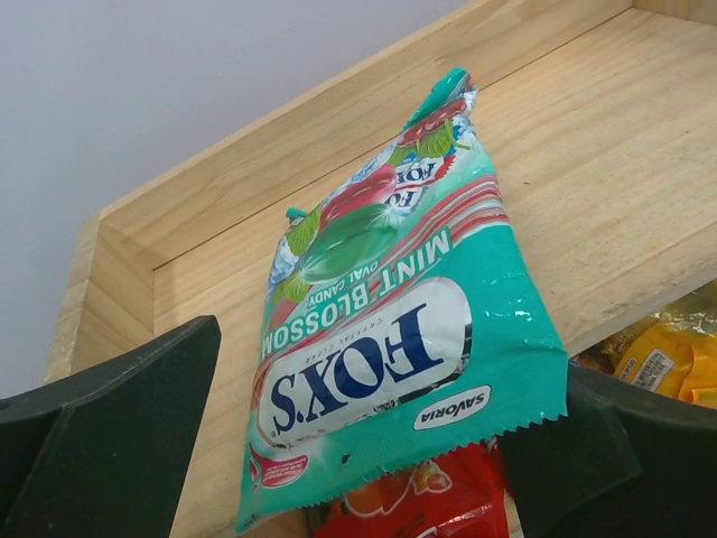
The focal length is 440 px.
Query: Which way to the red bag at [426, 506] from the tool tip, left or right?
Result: right
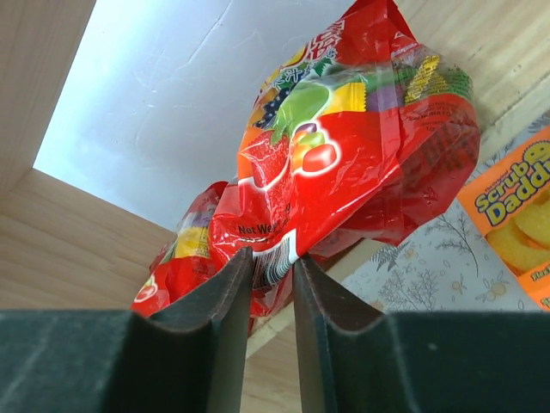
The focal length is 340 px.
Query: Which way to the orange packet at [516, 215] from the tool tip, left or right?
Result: right
